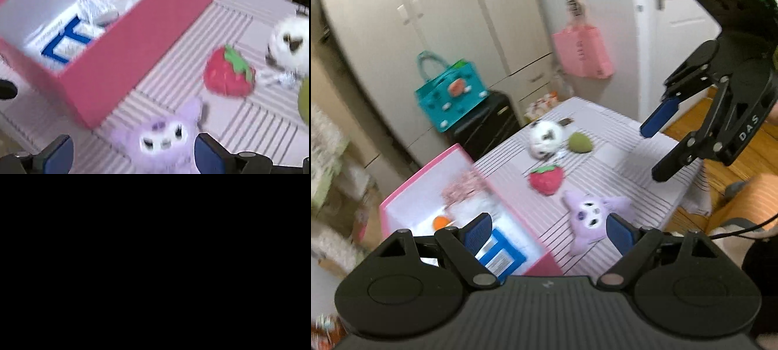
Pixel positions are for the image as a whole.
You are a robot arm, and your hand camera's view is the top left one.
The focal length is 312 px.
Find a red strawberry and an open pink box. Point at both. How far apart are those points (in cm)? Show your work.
Red strawberry: at (228, 74), depth: about 33.9 cm
Open pink box: at (138, 49), depth: about 36.6 cm
Offset across the image: about 10.5 cm
Depth offset = 36.6 - 33.9 = 2.7 cm
Distance = sqrt(offset across the image^2 + depth offset^2) = sqrt(10.5^2 + 2.7^2) = 10.8 cm
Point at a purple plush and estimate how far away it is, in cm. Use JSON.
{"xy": [165, 145], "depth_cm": 30.1}
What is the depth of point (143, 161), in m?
0.30
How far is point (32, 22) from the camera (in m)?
0.47
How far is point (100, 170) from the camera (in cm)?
32.9
